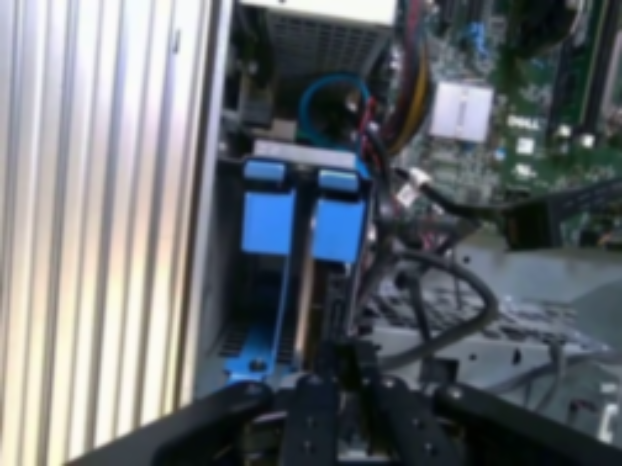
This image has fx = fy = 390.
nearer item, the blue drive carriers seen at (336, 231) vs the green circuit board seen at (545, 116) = blue drive carriers
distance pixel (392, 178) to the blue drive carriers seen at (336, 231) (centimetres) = 9
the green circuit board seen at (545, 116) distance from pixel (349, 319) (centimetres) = 24
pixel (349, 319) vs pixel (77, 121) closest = pixel (349, 319)
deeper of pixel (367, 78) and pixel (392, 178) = pixel (367, 78)
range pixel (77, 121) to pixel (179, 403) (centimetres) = 26
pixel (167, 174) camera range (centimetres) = 32
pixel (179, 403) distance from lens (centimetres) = 16
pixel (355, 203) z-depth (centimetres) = 17
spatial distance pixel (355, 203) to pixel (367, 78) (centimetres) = 16
